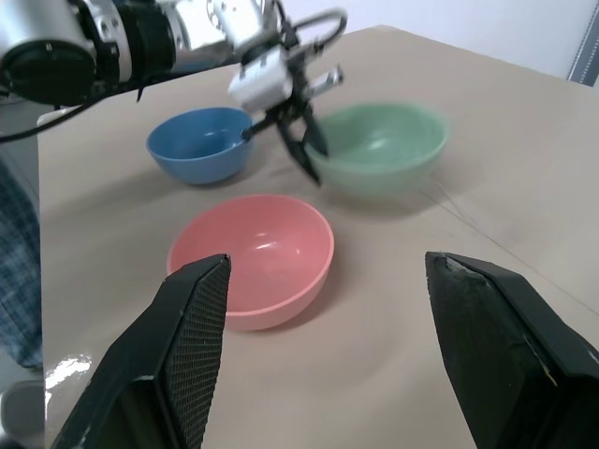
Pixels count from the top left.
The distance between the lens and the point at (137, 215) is 0.42 metres.
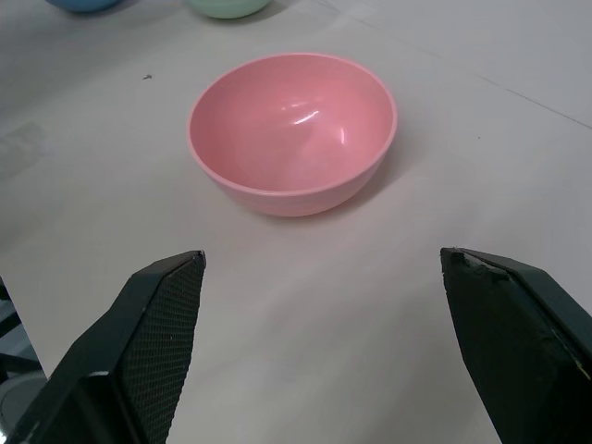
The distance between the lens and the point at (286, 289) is 0.23 metres.
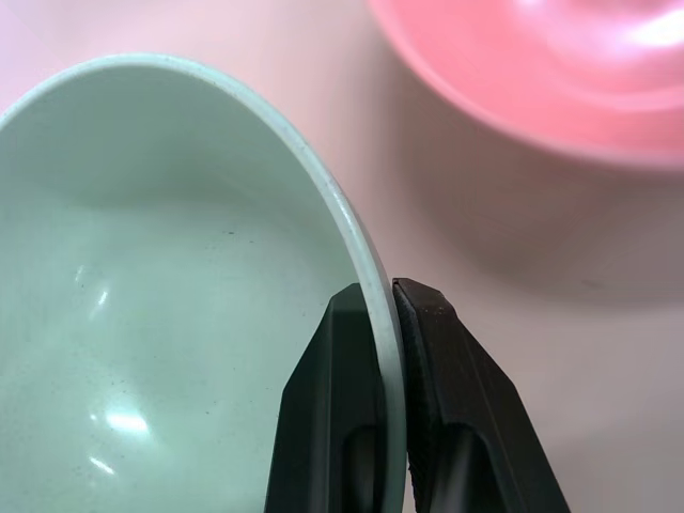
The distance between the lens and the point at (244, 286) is 0.13 metres.
